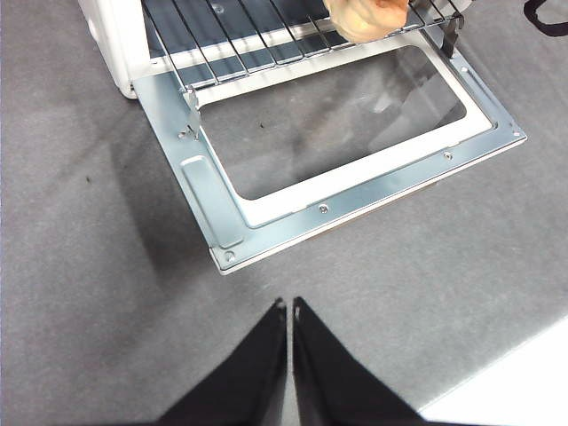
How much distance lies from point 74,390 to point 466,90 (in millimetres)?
393

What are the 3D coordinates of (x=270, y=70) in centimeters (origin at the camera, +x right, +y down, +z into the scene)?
(-1.8, -12.4, 35.1)

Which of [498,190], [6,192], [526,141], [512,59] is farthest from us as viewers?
[512,59]

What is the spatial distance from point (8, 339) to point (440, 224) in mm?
331

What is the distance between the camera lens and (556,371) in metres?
0.318

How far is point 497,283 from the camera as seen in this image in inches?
13.37

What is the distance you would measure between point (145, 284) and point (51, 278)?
6.1 cm

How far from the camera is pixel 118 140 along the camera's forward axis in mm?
324

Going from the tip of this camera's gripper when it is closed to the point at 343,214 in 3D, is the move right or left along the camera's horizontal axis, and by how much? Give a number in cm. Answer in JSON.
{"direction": "right", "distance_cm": 3.8}

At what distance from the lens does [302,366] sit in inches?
3.53

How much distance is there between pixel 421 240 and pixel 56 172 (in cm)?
29.4

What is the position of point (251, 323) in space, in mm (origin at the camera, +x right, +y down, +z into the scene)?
(-28, 78, 287)

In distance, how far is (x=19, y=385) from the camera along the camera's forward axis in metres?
0.245

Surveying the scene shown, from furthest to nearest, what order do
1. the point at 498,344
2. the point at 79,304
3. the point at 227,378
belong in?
the point at 498,344 > the point at 79,304 > the point at 227,378

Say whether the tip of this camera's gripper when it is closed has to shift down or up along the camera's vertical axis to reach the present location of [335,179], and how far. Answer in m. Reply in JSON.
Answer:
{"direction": "up", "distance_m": 0.052}

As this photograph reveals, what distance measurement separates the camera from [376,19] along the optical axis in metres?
0.289

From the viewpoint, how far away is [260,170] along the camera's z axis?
338 millimetres

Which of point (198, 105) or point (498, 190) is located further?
point (498, 190)

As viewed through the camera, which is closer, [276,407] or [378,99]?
[276,407]

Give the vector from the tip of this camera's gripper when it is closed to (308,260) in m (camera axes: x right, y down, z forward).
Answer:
(0.014, 0.010, 0.182)

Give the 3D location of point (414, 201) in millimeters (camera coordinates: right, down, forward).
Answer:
(109, -10, 357)

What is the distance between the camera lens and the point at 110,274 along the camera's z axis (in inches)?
11.07

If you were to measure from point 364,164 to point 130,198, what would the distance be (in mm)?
181

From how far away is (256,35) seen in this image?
0.324 metres

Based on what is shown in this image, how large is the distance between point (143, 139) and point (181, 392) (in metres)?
0.195

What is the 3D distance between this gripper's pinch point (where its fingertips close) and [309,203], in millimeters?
161

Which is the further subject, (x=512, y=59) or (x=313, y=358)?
(x=512, y=59)
